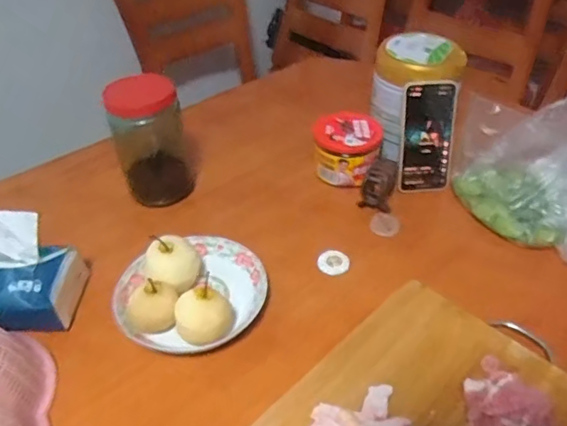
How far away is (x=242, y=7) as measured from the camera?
1.57 m

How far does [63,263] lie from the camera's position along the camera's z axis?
617 mm

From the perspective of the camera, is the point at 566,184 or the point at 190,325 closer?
the point at 190,325

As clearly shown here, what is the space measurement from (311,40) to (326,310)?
1249 mm

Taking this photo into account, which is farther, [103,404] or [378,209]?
[378,209]

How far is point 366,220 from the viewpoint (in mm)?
731

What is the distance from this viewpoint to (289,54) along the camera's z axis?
1723mm

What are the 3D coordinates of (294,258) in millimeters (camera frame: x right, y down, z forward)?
(14, 60, 687)

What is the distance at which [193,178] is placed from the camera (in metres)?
0.80

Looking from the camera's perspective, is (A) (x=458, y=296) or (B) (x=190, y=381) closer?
(B) (x=190, y=381)

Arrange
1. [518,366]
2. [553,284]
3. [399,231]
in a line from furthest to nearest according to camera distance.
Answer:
[399,231] > [553,284] > [518,366]

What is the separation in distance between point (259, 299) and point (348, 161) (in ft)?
0.85

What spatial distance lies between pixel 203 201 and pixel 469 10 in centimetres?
100.5

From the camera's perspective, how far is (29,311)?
0.57m

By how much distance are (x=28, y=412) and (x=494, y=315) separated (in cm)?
51.1

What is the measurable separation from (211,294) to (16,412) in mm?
207

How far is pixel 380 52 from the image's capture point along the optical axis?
750 mm

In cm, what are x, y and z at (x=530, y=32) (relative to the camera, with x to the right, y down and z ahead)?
(65.0, -47.5, 134.1)

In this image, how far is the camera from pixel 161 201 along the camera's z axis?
2.528 feet

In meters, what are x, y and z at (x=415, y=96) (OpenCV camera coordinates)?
(0.183, -0.161, 0.715)

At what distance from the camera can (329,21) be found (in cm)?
168.8

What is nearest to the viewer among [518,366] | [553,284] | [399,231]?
[518,366]

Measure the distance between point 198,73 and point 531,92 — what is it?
39.19 inches
